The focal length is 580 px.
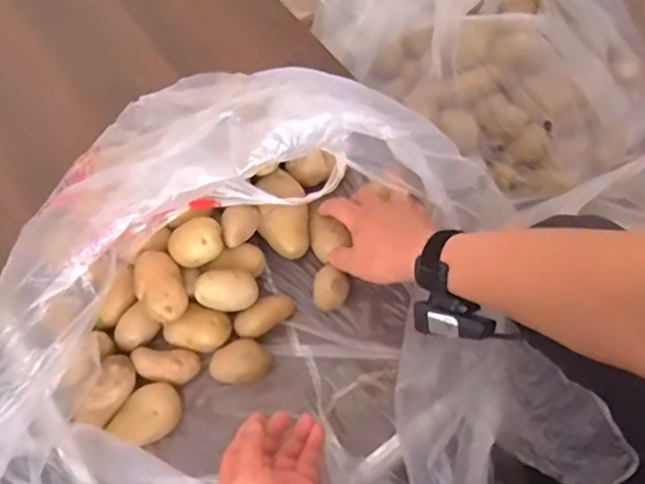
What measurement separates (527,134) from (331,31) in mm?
330

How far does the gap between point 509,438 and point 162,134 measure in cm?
43.7

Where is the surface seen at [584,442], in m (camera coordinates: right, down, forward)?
(0.212, 0.162, 0.470)

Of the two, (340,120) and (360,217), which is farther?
(360,217)

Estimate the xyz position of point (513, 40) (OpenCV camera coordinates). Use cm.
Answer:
(27.2, -28.8, 83.1)

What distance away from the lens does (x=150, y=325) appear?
620 mm

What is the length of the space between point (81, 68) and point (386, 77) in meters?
0.47

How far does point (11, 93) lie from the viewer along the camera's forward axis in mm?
864

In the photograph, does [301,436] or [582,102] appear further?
[582,102]

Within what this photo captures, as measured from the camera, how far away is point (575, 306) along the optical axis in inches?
15.58

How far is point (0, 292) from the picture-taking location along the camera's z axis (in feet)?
1.86

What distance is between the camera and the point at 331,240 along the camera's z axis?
2.152 ft

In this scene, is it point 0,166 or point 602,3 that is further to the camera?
point 602,3

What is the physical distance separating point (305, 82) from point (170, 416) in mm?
364

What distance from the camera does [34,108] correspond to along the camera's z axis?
852 mm

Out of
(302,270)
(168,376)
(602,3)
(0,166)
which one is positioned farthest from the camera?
(602,3)

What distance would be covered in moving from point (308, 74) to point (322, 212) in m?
0.16

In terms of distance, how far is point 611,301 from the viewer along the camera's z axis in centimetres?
37.2

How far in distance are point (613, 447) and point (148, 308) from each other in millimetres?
448

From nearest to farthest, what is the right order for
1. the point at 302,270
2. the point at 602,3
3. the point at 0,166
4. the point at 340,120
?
1. the point at 340,120
2. the point at 302,270
3. the point at 0,166
4. the point at 602,3

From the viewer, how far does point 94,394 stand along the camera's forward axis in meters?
0.60

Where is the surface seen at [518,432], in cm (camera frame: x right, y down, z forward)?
(17.1, 16.6, 50.8)

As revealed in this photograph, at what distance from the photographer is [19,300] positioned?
0.56 metres
